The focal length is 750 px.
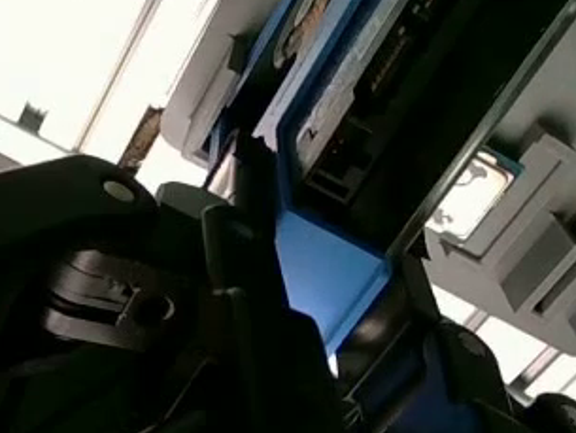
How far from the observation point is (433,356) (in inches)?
4.48

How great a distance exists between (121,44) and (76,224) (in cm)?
18.8

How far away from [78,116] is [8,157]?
0.112ft

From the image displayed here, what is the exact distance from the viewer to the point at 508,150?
0.924 feet

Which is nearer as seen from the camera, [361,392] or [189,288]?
[189,288]

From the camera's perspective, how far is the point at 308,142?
13.0 cm

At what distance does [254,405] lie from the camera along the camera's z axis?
0.250 feet

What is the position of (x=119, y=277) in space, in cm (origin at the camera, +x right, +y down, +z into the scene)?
(-2.3, 0.8, 10.1)

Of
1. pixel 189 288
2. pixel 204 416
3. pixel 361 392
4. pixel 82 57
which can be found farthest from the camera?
pixel 82 57

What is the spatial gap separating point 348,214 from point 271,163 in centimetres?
2.0

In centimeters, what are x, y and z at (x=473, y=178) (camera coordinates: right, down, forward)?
(6.6, -1.3, 27.4)

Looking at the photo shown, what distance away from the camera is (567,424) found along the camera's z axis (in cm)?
11.4

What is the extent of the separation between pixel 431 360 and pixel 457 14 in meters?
0.052

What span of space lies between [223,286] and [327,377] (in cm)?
1.8

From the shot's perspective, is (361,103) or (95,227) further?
(361,103)

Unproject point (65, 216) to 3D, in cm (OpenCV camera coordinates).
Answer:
(-2.9, 0.0, 9.5)

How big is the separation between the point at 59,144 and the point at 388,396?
20.2cm

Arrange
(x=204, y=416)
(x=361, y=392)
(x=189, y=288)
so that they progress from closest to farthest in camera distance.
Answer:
(x=204, y=416), (x=189, y=288), (x=361, y=392)

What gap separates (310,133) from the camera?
0.132m

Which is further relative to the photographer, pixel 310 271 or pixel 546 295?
pixel 546 295

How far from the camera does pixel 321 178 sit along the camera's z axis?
0.123m

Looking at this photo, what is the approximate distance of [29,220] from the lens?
0.091m

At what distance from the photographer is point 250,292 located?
0.316 ft
